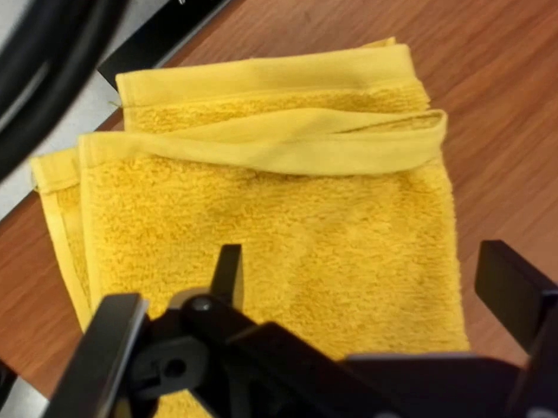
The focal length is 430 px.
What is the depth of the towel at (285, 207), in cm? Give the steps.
Real size ≈ 18.4 cm
Endpoints: (49, 230), (452, 192)
Apparent size = √((452 - 49)² + (230 - 192)²) = 405 px
Depth = focal length · real size / apparent size = 430 · 18.4 / 405 = 19.5 cm
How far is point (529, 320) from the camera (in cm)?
12.4
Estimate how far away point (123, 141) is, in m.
0.187
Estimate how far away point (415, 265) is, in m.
0.206
